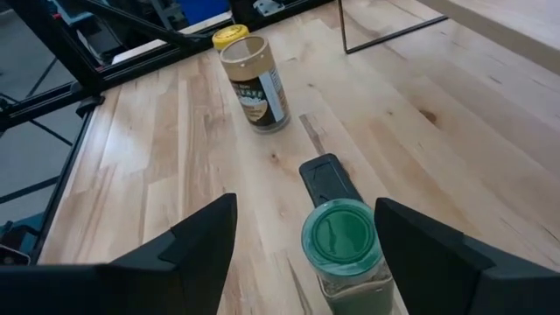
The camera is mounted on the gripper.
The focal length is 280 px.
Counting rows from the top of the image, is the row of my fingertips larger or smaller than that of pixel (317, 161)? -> Larger
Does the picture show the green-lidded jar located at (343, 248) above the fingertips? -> No
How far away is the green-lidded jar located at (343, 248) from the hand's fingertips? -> Around 0.050 metres
